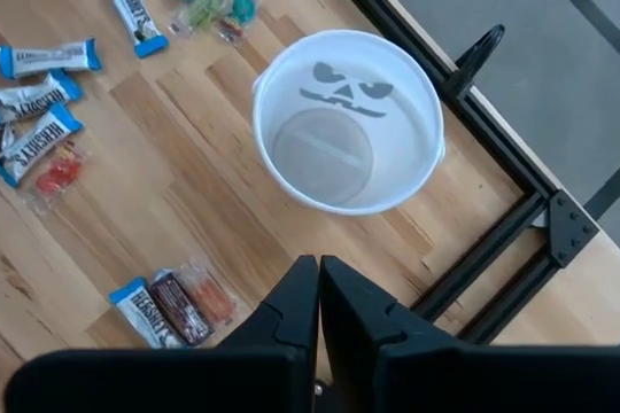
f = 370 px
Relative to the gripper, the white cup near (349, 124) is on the right.
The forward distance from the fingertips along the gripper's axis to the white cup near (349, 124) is 12.3in.
